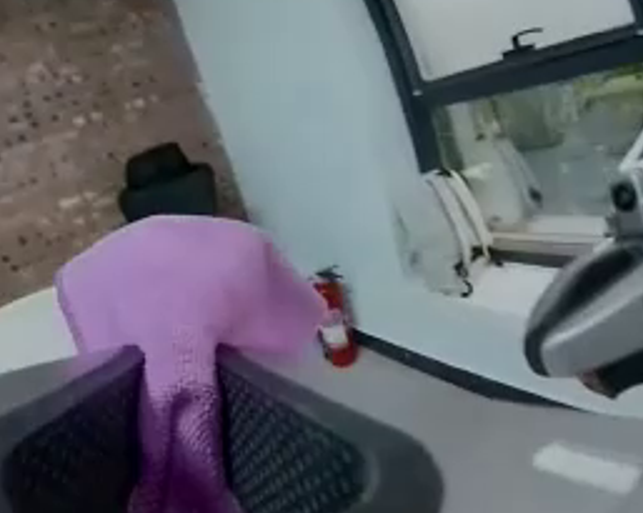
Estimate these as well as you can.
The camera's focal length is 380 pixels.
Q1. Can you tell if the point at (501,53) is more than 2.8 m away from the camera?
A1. No

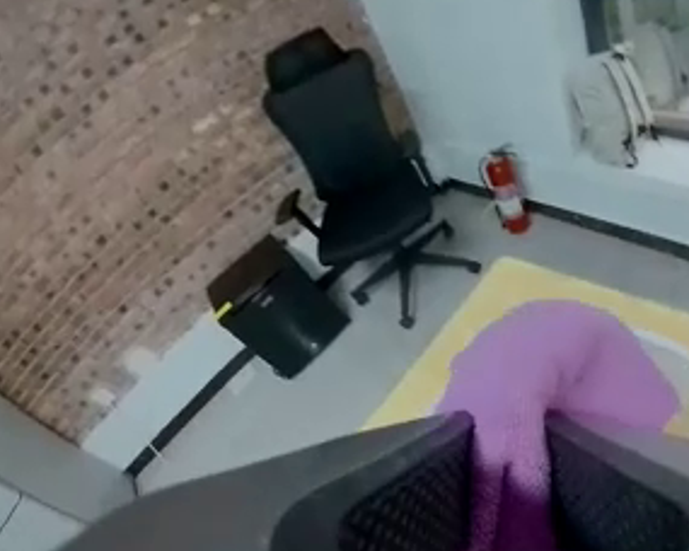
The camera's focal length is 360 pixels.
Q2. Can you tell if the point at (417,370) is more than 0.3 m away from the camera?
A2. Yes

